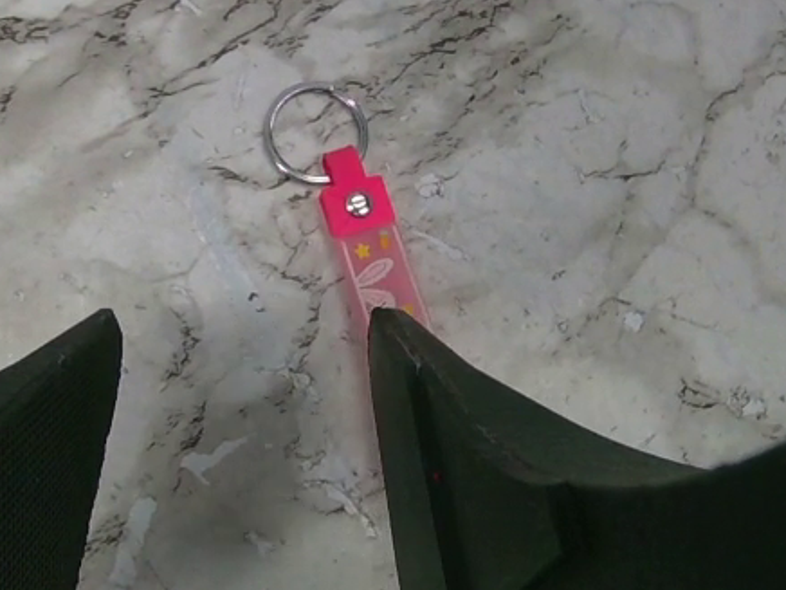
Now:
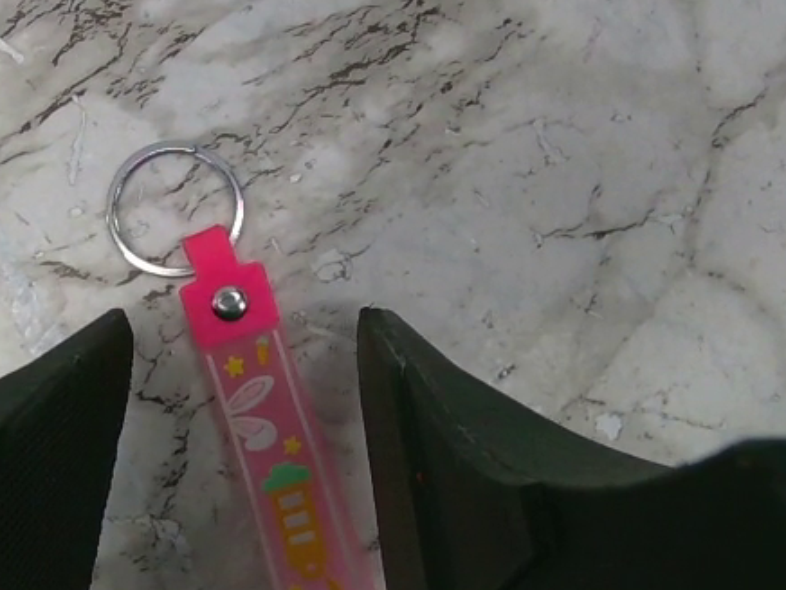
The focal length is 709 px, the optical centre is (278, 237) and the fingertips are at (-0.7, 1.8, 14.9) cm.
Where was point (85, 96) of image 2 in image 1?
[248, 45]
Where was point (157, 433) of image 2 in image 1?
[296, 305]
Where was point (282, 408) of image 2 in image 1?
[399, 283]
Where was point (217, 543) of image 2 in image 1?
[339, 394]
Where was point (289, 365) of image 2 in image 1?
[404, 252]
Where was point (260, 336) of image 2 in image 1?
[382, 229]
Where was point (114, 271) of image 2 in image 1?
[266, 178]
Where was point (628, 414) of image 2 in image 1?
[647, 313]
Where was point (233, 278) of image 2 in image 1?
[361, 186]
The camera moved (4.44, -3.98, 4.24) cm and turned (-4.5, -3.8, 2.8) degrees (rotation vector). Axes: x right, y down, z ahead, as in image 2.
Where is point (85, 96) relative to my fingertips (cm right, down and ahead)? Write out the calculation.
Same point in image 1: (248, 45)
Lens distortion: small
Without the rotation = (248, 45) rotated by (4.5, 3.8, -2.8) degrees = (284, -15)
Parallax in x = 284 − 85 = 199 px
Pixels from centre = 284 − 278 = 6 px
Depth = (focal length × move right − pixels from centre × move ahead) ÷ parallax = (709 × 4.44 − 6 × 4.24) ÷ 199 = (3147.96 − 25.44) ÷ 199 = 3122.52 ÷ 199 = 15.7 cm
Right of the camera = (x − centre x) × depth ÷ focal length = (85 − 278) × 15.7 ÷ 709 = -4.3 cm
Down from the camera = (y − centre y) × depth ÷ focal length = (96 − 237) × 15.7 ÷ 709 = -3.1 cm
From the fingertips = (right, down, depth) − fingertips = (-4.3, -3.1, 15.7) − (-0.7, 1.8, 14.9) = (-3.6, -4.9, 0.8) cm
Would the fingertips close on that exact spot? no
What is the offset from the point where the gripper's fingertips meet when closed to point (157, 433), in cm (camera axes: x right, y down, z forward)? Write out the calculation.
Same point in image 1: (296, 305)
Lens distortion: small
Without the rotation = (296, 305) rotated by (4.5, 3.8, -2.8) degrees = (345, 247)
Parallax in x = 345 − 157 = 188 px
Pixels from centre = 345 − 278 = 67 px
Depth = (focal length × move right − pixels from centre × move ahead) ÷ parallax = (709 × 4.44 − 67 × 4.24) ÷ 188 = (3147.96 − 284.08) ÷ 188 = 2863.88 ÷ 188 = 15.2 cm
Right of the camera = (x − centre x) × depth ÷ focal length = (157 − 278) × 15.2 ÷ 709 = -2.6 cm
Down from the camera = (y − centre y) × depth ÷ focal length = (433 − 237) × 15.2 ÷ 709 = 4.2 cm
From the fingertips = (right, down, depth) − fingertips = (-2.6, 4.2, 15.2) − (-0.7, 1.8, 14.9) = (-1.9, 2.4, 0.3) cm
Would the fingertips close on that exact spot? no
